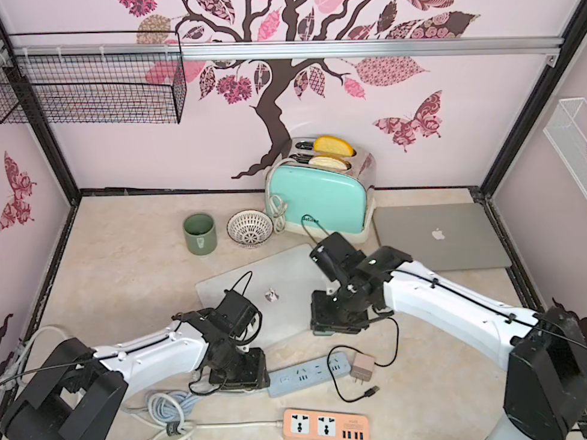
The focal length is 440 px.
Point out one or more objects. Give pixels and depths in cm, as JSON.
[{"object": "pink charger plug", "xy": [361, 366], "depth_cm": 88.9}, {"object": "orange power strip", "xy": [308, 425], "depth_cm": 80.7}, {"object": "green ceramic mug", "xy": [200, 228], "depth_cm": 108.5}, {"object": "yellow bread slice", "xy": [328, 144], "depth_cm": 106.5}, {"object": "white toaster cord", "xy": [276, 207], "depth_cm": 104.3}, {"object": "white patterned small bowl", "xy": [248, 227], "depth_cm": 113.2}]
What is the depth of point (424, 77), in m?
1.017
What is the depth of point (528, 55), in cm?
100.9
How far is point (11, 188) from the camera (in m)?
0.990
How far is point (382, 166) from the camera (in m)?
1.205
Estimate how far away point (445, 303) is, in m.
0.539
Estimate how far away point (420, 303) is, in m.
0.569
